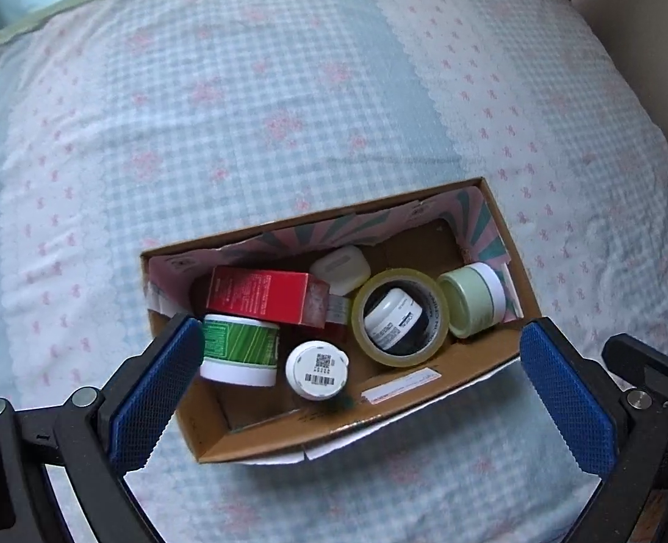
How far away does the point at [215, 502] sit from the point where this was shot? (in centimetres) around 32.2 cm
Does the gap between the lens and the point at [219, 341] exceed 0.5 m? nope
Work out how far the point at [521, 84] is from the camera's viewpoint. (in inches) around 18.5 in
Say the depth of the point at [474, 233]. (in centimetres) around 36.3 cm
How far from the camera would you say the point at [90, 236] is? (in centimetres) around 36.1 cm
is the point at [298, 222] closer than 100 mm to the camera nope
